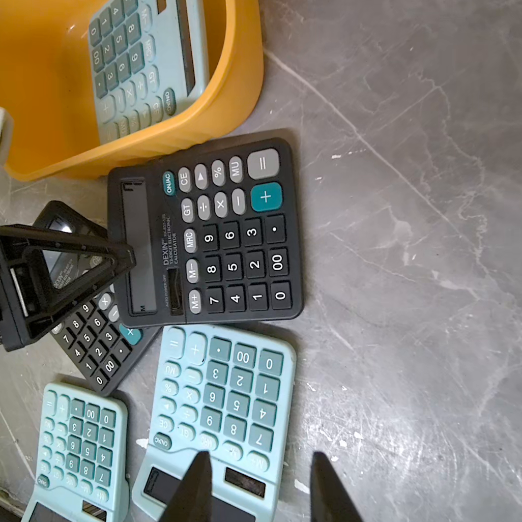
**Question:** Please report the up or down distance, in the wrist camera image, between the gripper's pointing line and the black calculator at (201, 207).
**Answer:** 0.5 inches up

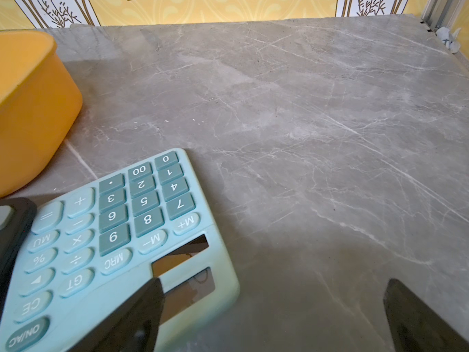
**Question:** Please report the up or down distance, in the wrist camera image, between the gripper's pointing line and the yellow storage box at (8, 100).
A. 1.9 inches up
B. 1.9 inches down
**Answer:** A

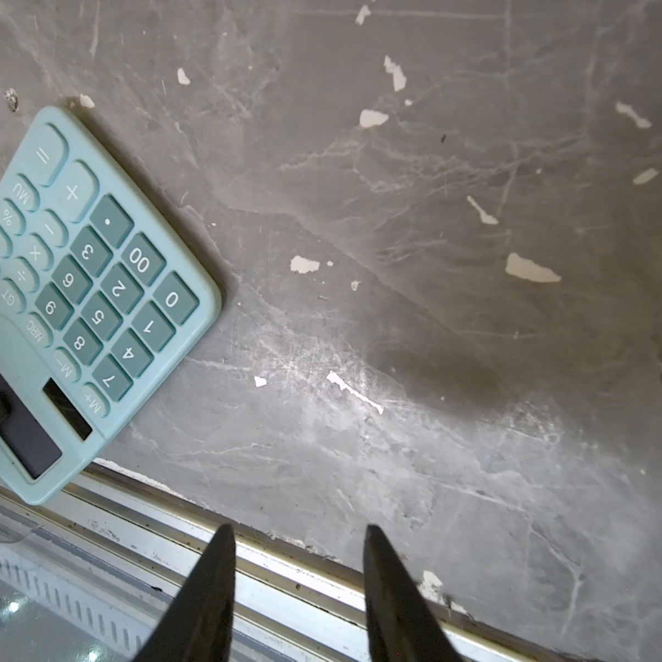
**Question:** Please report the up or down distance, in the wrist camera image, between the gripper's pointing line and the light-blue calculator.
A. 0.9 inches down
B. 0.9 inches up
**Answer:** B

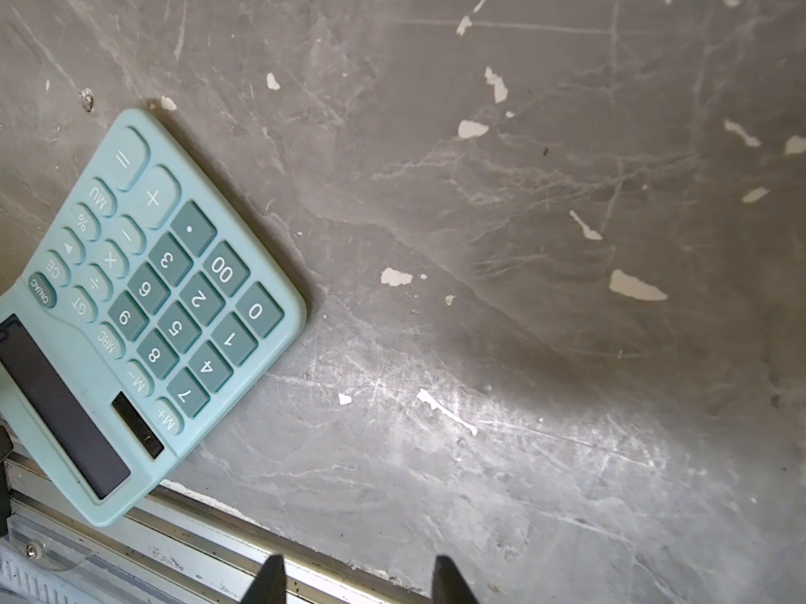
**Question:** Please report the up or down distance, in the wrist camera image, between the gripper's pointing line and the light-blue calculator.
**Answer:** 0.5 inches up

